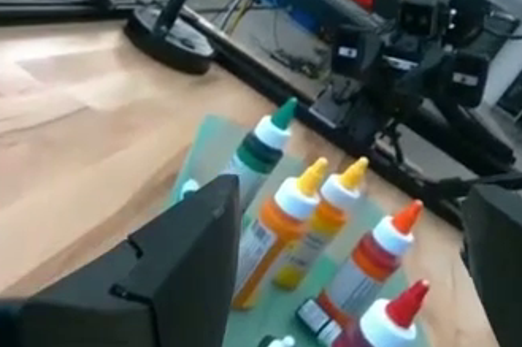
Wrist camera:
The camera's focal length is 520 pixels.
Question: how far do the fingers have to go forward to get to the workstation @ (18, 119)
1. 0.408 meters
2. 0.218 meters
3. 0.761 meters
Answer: 2.

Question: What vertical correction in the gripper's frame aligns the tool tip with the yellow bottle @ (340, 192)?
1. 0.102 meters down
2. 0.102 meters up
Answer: 1.

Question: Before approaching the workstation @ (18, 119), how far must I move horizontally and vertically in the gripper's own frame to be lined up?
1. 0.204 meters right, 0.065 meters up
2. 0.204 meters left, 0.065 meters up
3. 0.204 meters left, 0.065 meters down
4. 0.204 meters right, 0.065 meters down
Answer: 3.

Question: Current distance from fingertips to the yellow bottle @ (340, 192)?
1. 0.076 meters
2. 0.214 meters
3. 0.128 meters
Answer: 2.

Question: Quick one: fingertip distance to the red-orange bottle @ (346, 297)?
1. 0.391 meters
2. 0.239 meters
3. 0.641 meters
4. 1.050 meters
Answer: 2.

